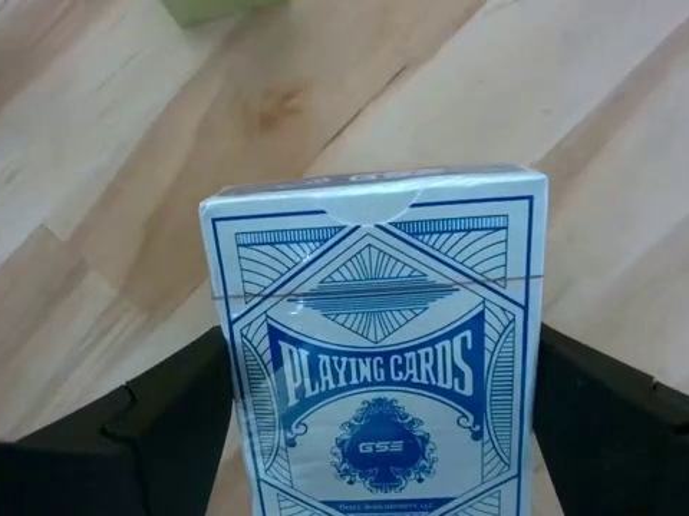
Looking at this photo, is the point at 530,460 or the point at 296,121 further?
the point at 296,121

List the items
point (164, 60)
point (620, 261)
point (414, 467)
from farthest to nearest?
1. point (620, 261)
2. point (164, 60)
3. point (414, 467)

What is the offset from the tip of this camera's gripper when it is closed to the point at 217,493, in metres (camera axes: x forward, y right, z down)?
(0.040, -0.048, 0.058)

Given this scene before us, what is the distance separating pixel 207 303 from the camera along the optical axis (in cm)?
13.8

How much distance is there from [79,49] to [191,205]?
1.98 inches

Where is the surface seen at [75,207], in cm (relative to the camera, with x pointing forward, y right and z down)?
(12.9, -7.7, -1.4)

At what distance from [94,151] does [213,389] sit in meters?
0.082

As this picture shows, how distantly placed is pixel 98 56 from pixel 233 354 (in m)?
0.092

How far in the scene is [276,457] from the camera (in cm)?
9.8

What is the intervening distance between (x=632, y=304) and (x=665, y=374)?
0.030m

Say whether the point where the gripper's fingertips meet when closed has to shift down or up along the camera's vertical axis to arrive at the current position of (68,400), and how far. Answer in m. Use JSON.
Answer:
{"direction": "down", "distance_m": 0.024}

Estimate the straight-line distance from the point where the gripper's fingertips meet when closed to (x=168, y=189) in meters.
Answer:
0.073

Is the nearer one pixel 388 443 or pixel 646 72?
pixel 388 443

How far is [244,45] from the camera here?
0.127 metres

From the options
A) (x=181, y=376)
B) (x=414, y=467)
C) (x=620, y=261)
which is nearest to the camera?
(x=181, y=376)

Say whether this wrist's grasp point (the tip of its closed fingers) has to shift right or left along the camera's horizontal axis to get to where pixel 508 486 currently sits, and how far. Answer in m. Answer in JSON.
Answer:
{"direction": "right", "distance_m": 0.028}

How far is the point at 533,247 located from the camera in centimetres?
8.5

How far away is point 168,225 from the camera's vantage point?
13.3 cm

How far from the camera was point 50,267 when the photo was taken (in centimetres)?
13.1

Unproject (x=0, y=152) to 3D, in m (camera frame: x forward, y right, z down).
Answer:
(0.124, -0.095, -0.029)

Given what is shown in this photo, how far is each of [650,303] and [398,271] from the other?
114mm

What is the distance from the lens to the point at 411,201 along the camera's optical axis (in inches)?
3.26

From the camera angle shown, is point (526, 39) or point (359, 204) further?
point (526, 39)

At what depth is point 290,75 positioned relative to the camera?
5.10 inches

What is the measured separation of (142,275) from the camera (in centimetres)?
13.5

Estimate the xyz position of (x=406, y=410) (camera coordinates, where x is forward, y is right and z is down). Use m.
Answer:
(0.094, 0.012, 0.031)

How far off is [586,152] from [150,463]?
142mm
